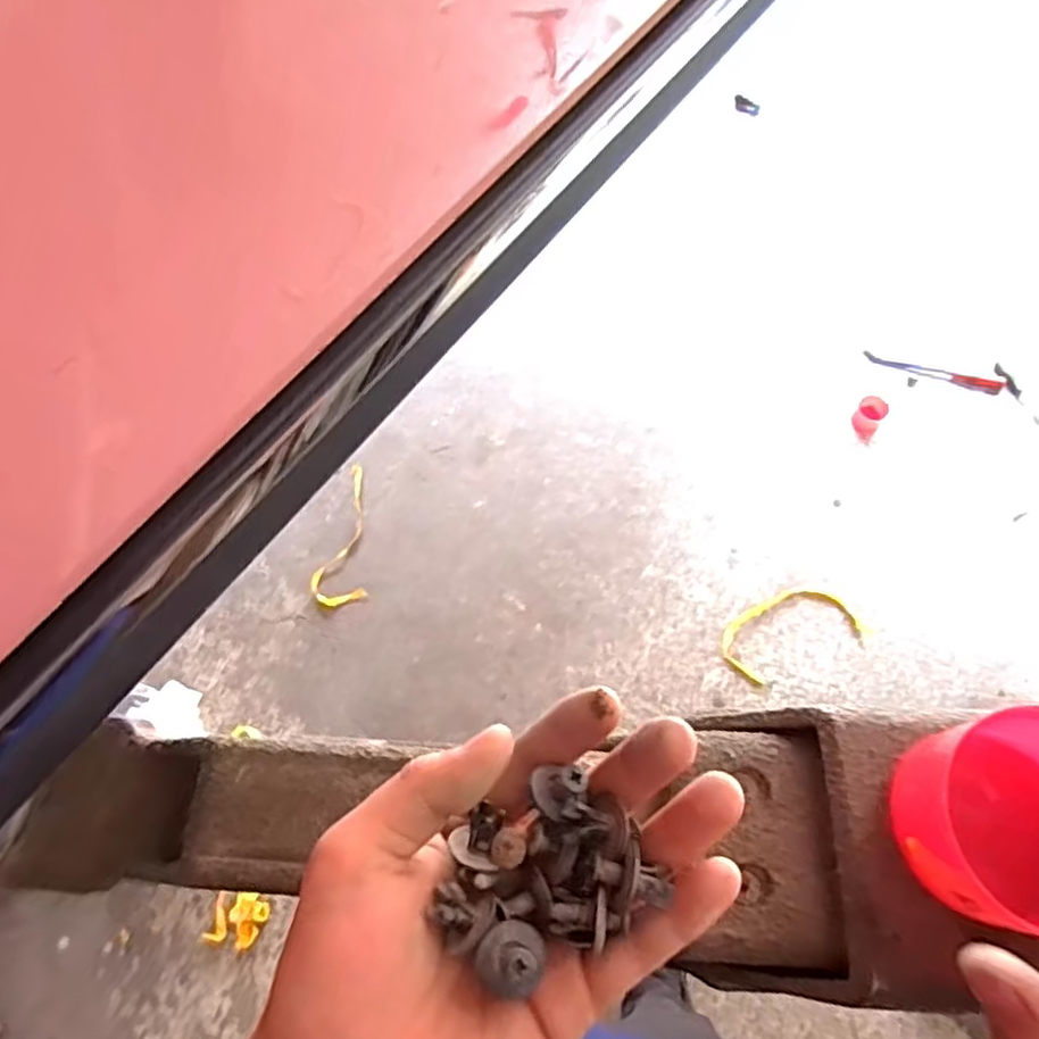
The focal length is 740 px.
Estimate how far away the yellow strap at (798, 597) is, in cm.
147.5
